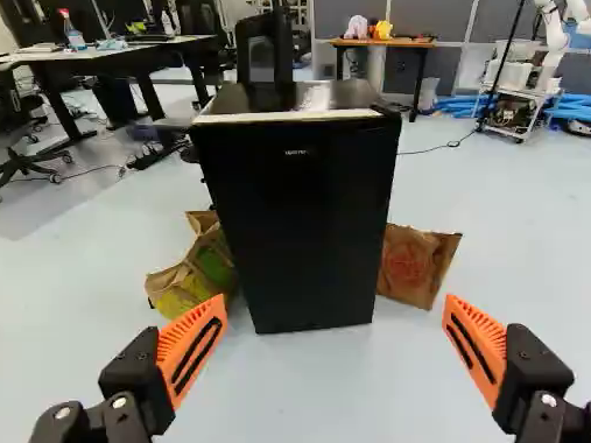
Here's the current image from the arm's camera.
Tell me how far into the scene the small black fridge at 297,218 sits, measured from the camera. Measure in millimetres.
Approximately 758 mm.

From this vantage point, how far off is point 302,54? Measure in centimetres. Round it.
Approximately 609 cm.

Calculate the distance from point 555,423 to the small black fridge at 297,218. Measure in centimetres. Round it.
Approximately 69 cm.

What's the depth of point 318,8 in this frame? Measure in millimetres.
Approximately 3162 mm.

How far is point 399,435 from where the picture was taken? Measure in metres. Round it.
Approximately 0.75 m.

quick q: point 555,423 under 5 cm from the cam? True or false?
False.

